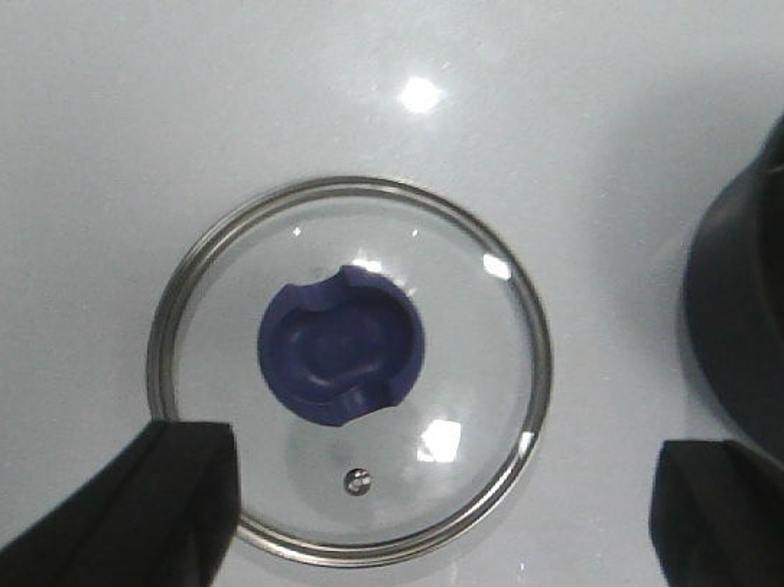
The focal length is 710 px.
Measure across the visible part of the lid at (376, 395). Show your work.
Actual span ≈ 17.5 cm
Endpoints: (240, 208), (471, 526)
Apparent span = √((471 − 240)² + (526 − 208)²) = 393 px
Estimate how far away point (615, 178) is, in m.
0.339
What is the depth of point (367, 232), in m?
0.329
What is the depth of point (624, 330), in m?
0.322
